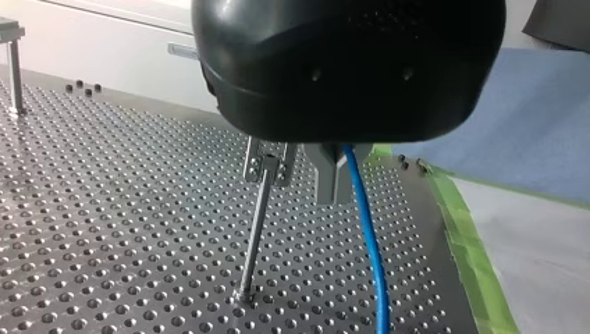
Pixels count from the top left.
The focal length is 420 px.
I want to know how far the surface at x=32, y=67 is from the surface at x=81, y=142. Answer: Roughly 83.6 centimetres.
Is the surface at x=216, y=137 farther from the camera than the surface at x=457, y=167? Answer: No.
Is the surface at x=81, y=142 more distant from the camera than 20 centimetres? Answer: Yes.
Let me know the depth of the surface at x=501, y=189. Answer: Roughly 67.3 centimetres.
